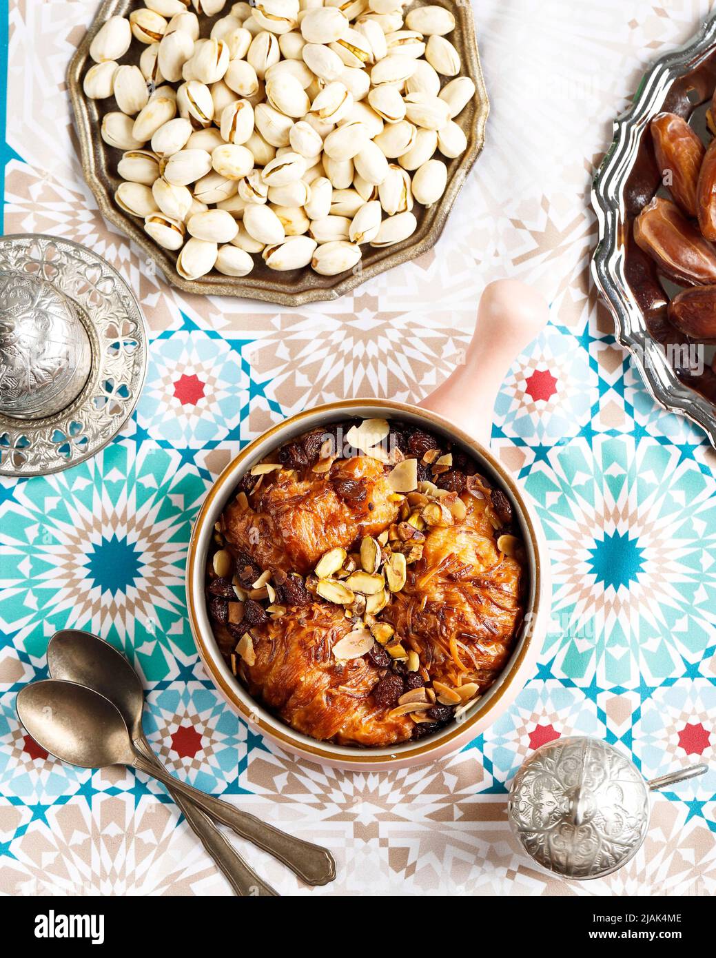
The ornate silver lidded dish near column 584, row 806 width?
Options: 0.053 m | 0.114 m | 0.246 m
0.053 m
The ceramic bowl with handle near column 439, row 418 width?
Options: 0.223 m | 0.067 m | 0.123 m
0.123 m
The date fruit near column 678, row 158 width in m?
0.019 m
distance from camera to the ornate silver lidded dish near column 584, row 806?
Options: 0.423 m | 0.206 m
0.423 m
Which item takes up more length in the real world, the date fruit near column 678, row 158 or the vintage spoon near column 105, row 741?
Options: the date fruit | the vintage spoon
the vintage spoon
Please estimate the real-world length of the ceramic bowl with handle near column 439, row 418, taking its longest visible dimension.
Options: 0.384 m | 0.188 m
0.188 m
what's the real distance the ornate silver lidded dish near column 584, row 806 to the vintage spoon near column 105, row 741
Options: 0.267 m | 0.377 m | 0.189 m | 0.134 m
0.189 m
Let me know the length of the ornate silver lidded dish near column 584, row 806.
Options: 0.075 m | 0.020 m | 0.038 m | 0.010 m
0.075 m
